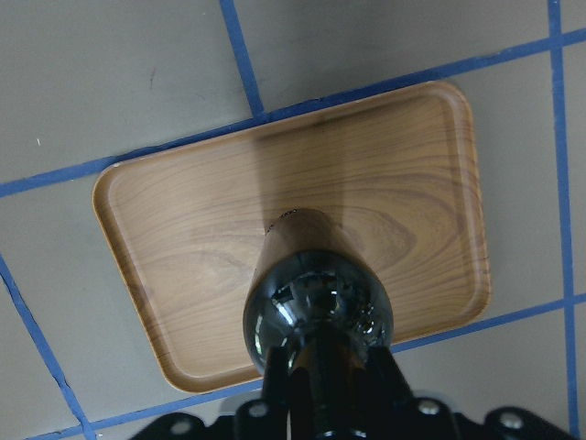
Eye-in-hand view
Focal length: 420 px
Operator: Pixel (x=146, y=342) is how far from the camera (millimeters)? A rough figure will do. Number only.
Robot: 389
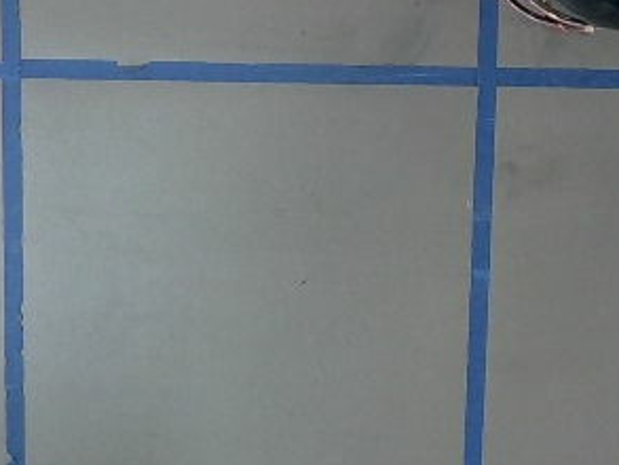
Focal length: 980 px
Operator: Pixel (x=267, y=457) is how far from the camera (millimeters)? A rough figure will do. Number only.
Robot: 544
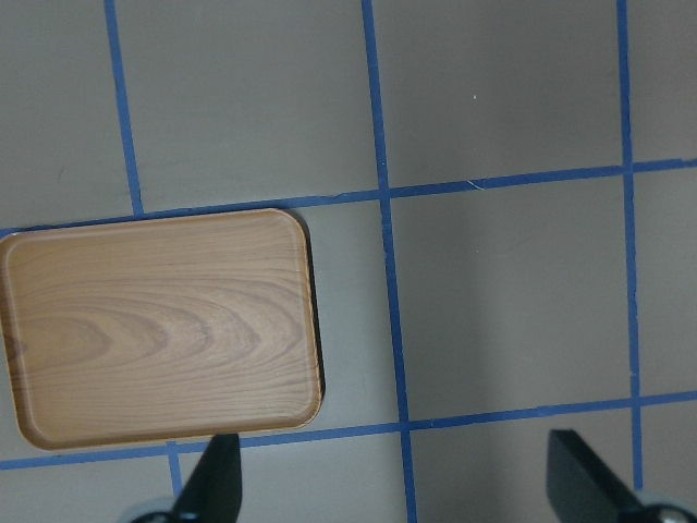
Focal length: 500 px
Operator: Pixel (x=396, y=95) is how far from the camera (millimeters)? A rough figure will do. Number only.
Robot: 489
